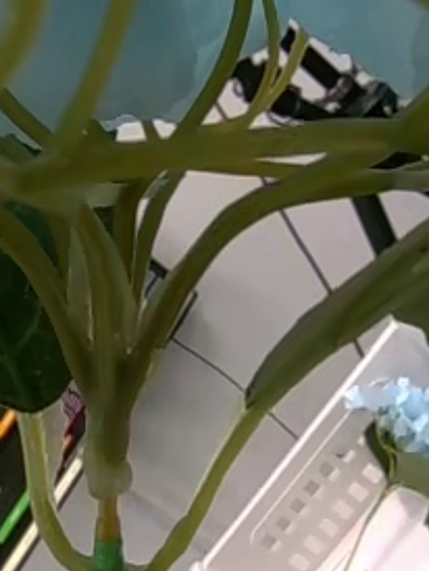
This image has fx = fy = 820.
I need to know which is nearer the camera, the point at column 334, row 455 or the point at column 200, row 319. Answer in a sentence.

Of the point at column 334, row 455 and the point at column 200, row 319, the camera is closer to the point at column 334, row 455.

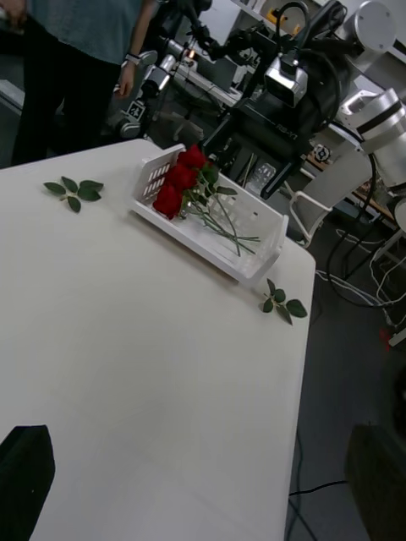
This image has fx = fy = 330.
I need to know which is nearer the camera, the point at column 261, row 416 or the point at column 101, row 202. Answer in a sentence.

Of the point at column 261, row 416 and the point at column 101, row 202, the camera is closer to the point at column 261, row 416.

